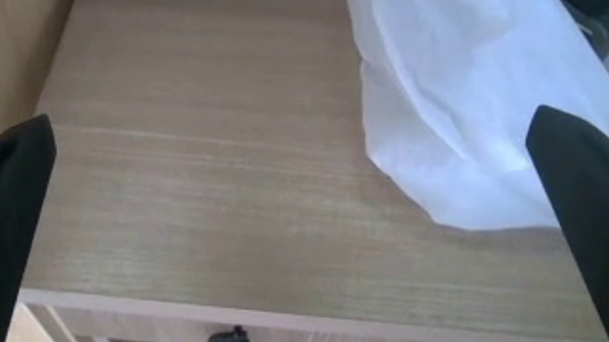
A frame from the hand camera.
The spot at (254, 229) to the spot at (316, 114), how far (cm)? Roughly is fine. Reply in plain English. Close to 11 cm.
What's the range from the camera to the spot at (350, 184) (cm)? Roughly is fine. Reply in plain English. The spot at (350, 184) sits about 45 cm away.
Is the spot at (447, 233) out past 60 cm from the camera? No
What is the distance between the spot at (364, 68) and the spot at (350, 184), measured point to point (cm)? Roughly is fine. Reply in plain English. I'd say 10 cm.
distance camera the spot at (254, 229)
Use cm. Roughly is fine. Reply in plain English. Close to 42 cm.
